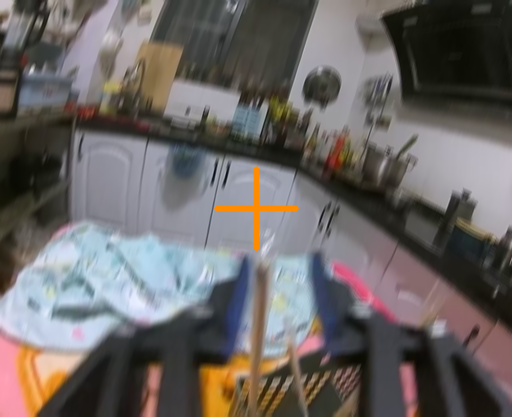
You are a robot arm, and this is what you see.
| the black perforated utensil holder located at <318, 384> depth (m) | 0.23 |
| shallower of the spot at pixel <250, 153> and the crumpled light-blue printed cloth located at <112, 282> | crumpled light-blue printed cloth located at <112, 282> |
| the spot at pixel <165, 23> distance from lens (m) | 1.50 |
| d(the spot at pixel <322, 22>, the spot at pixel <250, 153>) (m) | 1.35 |
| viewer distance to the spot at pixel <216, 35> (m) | 1.65 |
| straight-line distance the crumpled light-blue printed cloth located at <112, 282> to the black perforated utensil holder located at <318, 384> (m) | 0.35 |
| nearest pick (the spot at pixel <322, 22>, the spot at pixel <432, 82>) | spot at pixel <432, 82> |
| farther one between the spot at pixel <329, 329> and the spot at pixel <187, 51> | spot at pixel <187, 51> |
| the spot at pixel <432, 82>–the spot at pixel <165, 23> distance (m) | 1.89 |
